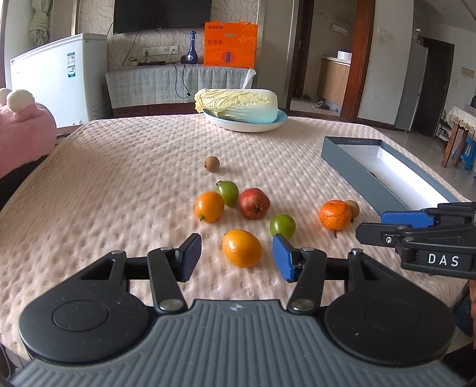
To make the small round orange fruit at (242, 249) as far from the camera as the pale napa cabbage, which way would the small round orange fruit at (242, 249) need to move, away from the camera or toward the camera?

away from the camera

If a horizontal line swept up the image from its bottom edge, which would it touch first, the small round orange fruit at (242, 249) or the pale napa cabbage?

the small round orange fruit

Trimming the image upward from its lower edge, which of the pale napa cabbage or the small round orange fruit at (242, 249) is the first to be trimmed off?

the small round orange fruit

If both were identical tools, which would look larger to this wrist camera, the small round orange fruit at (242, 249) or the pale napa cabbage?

the small round orange fruit

